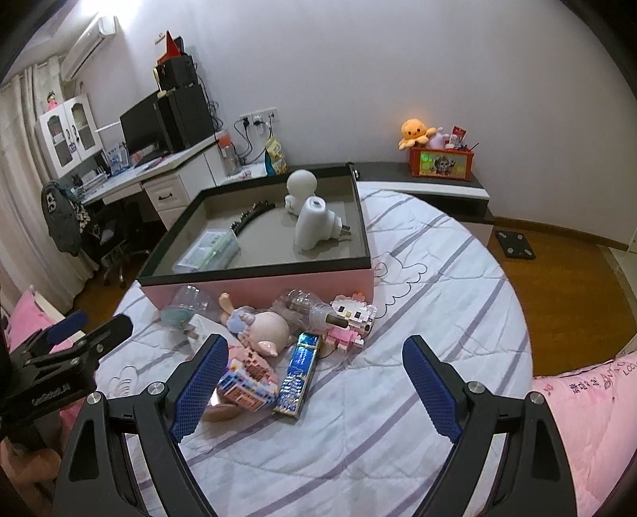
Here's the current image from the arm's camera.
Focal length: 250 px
As seen in the photo, which lies farther from the camera: the small colourful box located at (249, 388) or the pink pig doll located at (263, 327)? The pink pig doll.
The block-built white cat located at (351, 317) or the surface at (205, 96), farther from camera? The surface at (205, 96).
Out of the long blue packet located at (298, 378) and the surface at (243, 326), which is closer in? The long blue packet located at (298, 378).
From where this photo was taken, how far away is the surface at (223, 98)? About 114.5 cm.
